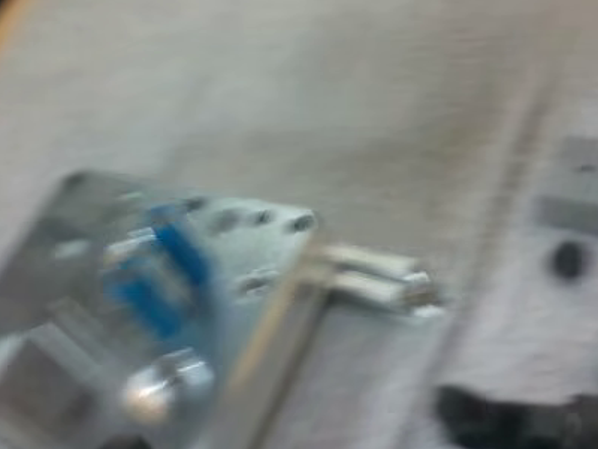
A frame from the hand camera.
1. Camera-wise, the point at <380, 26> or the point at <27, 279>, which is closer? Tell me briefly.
The point at <27, 279>, by the look of it.
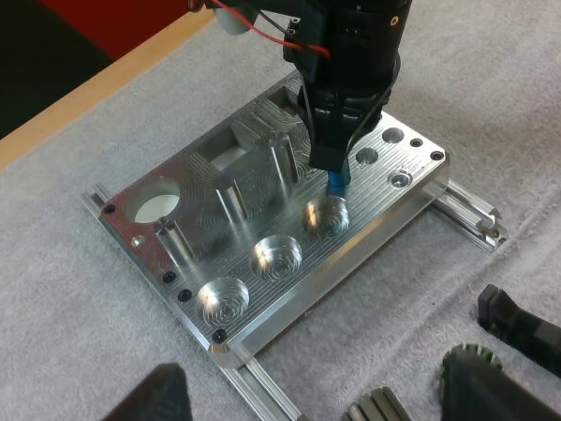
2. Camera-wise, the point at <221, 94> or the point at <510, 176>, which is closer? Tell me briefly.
The point at <510, 176>, by the look of it.
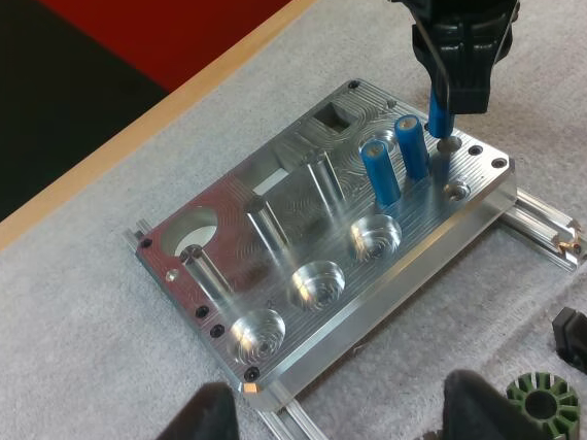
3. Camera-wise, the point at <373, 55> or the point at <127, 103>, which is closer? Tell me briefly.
The point at <373, 55>, by the look of it.
